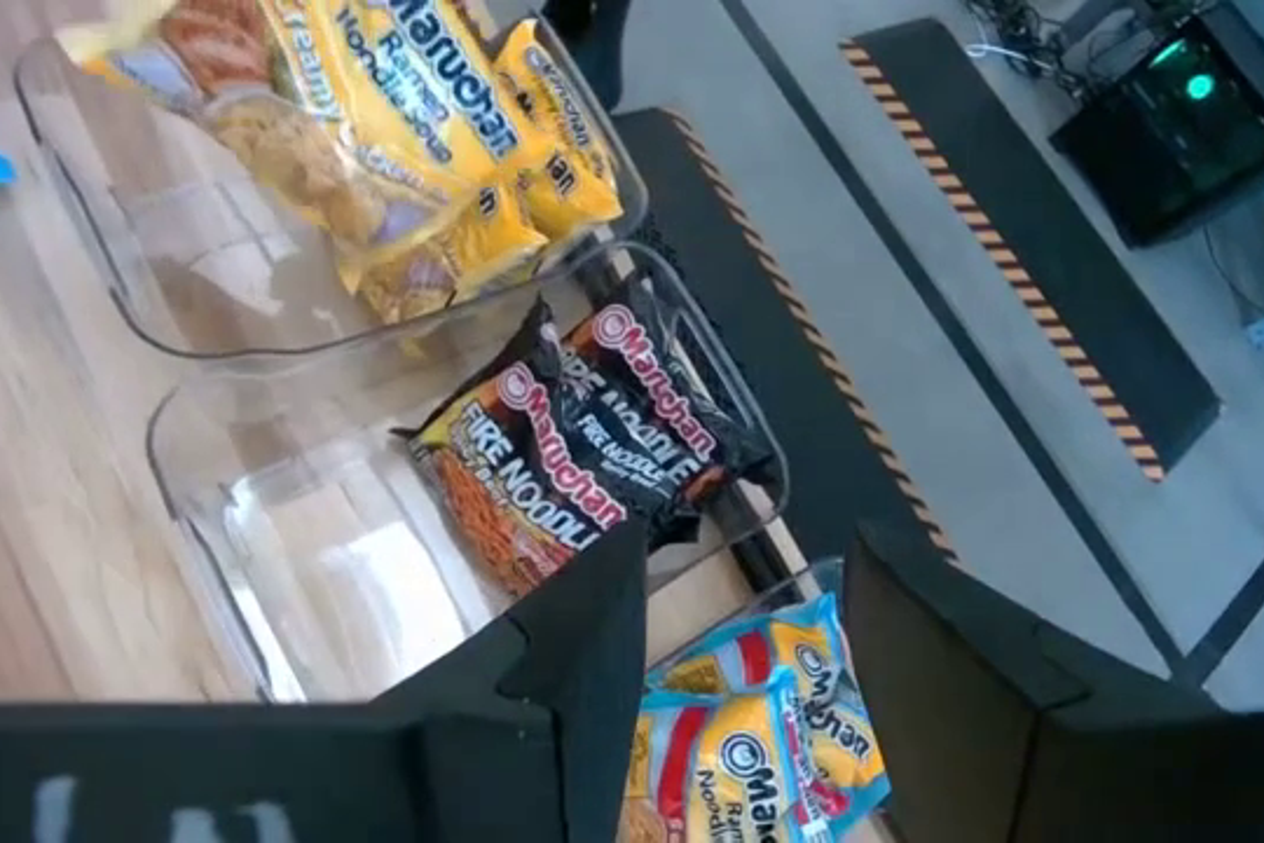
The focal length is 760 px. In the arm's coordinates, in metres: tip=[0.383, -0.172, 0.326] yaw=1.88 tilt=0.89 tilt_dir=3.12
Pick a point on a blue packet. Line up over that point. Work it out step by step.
Blue packet: at (747, 715)
Going straight down, the gripper lands at: (455, 736)
Offset right in the image ~ 0.120 m
Offset up in the image ~ 0.007 m
Image right, in the arm's axes = (cos(yaw), sin(yaw)) = (cos(1.88), sin(1.88)) = (-0.304, 0.953)
Image up, in the arm's axes = (-sin(yaw), cos(yaw)) = (-0.953, -0.304)
Move = offset right * image right + offset up * image up = 0.120 * (-0.304, 0.953) + 0.007 * (-0.953, -0.304) = (-0.043, 0.112) m
Goal = tip + move = (0.383, -0.172) + (-0.043, 0.112) = (0.340, -0.060) m
Distance to move = sqrt((-0.043)**2 + 0.112**2) = 0.120 m
Lined up to begin with (within 0.02 m)? 0.120 >= 0.02, so no
